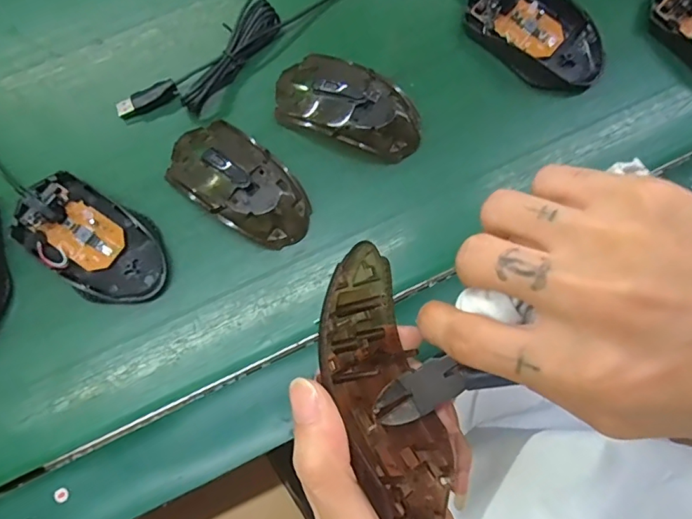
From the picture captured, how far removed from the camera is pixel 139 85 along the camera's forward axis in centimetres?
38.0

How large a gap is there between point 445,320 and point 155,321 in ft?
0.741

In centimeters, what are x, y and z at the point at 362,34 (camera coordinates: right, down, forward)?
(1.3, -17.6, 39.2)

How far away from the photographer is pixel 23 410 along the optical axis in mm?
331

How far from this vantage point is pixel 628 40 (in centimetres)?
39.3

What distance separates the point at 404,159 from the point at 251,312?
6.14 inches

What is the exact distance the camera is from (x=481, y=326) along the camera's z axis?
17.8 centimetres

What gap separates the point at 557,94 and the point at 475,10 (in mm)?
89

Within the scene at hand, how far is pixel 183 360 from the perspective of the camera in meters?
0.337

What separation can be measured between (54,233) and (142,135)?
0.094m

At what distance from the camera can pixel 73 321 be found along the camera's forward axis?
13.33 inches

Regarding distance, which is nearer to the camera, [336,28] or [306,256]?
[306,256]

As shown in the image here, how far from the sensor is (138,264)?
1.137 ft

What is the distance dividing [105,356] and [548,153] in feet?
1.135

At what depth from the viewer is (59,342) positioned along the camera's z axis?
0.338m

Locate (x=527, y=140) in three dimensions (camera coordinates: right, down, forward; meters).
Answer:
(0.135, -0.089, 0.373)

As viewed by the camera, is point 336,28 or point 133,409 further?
point 336,28

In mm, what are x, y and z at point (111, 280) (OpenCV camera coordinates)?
(-160, 14, 342)

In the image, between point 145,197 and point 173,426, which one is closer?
point 173,426

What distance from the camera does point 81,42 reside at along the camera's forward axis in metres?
0.388

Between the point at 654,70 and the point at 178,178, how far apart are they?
0.377m
